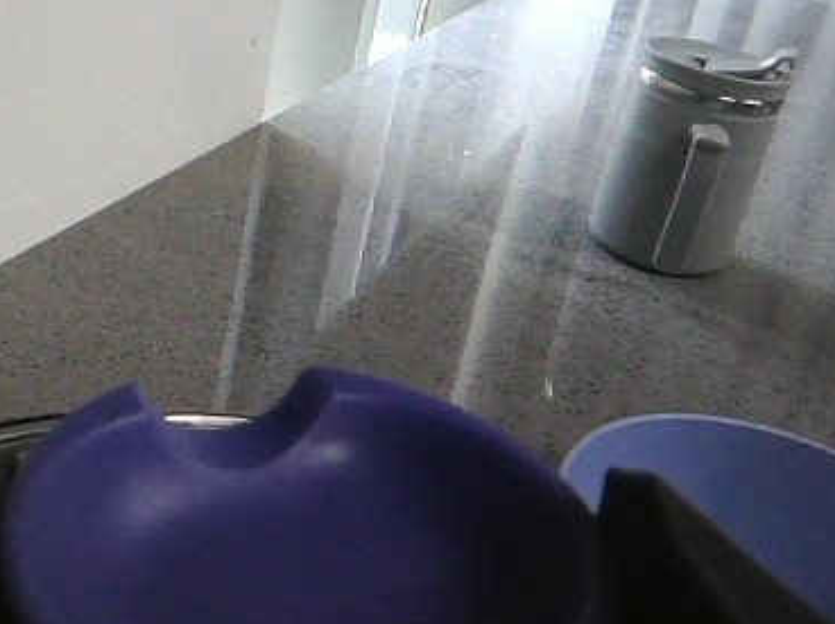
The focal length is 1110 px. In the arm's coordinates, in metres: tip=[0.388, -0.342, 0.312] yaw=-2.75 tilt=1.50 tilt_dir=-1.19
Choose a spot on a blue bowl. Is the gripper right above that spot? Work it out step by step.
Blue bowl: at (342, 598)
Spot straight below the gripper: (316, 540)
Error right in the picture ≈ 0.002 m
Error up in the picture ≈ -0.015 m
Picture right, in the arm's axes = (cos(yaw), sin(yaw)) = (cos(-2.75), sin(-2.75)) = (-0.924, -0.382)
Picture up, in the arm's axes = (-sin(yaw), cos(yaw)) = (0.382, -0.924)
Move = error right · picture right + error up · picture up = 0.002 · (-0.924, -0.382) + (-0.015) · (0.382, -0.924) = (-0.008, 0.013) m
New position = tip + move = (0.388, -0.342) + (-0.008, 0.013) = (0.380, -0.329) m
Distance to move = √((-0.008)² + 0.013²) = 0.015 m
Lined up (within 0.02 m)? 0.015 < 0.02, so yes
